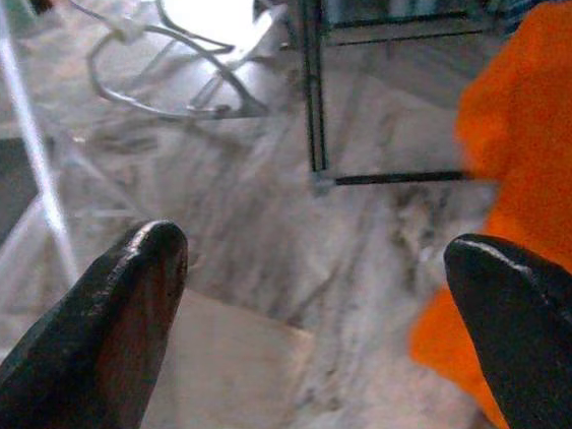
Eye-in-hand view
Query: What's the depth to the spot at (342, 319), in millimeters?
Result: About 834 mm
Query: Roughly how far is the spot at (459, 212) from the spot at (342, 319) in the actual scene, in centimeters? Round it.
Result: About 38 cm
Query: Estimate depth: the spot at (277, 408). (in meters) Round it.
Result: About 0.75 m
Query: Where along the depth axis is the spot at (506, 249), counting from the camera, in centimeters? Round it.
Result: About 8 cm
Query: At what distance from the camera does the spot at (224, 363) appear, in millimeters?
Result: About 810 mm
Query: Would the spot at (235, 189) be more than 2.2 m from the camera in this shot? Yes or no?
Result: No
